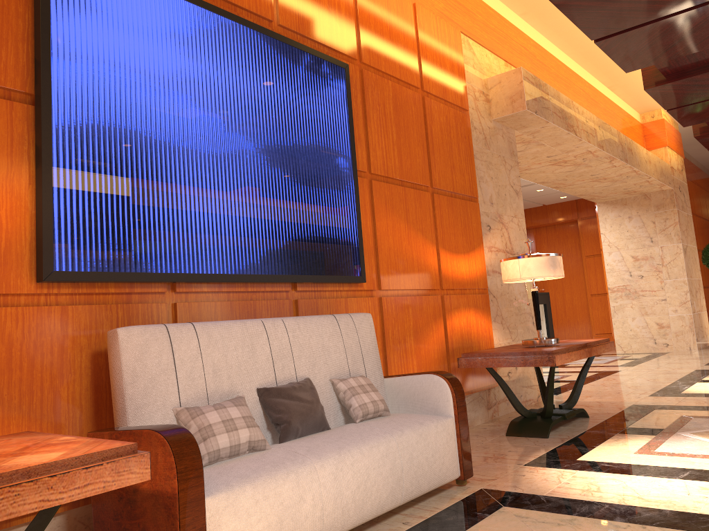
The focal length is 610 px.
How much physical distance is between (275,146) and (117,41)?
38.9 inches

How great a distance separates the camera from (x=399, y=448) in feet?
9.06

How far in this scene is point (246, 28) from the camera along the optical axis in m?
3.38

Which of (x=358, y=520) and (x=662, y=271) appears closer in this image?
(x=358, y=520)

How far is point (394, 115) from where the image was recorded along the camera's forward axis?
4.52 metres

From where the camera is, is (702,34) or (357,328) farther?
(702,34)

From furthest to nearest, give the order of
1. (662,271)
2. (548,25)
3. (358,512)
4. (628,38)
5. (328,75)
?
(662,271) > (548,25) > (628,38) > (328,75) > (358,512)

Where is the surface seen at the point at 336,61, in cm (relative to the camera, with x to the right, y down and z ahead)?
(-12, -116, 396)

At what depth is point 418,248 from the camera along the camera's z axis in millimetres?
4510

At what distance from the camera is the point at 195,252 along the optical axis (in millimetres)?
2892

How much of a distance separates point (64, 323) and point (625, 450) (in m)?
3.19

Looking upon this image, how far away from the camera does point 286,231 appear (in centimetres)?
339

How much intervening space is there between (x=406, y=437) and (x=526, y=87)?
4.06 m

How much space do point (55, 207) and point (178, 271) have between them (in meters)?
0.61

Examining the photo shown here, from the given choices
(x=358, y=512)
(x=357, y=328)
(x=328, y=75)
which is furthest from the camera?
(x=328, y=75)

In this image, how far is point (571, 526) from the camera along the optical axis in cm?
248

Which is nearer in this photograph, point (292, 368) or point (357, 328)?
point (292, 368)

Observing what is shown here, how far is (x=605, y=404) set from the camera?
17.7 feet

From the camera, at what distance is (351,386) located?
3059 millimetres

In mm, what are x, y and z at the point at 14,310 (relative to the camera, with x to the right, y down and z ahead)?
(-1265, 257, 2281)

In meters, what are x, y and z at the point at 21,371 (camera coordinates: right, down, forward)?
(-1.23, 0.48, 2.27)

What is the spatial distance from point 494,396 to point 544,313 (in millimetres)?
5451

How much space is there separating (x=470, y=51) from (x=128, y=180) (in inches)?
160
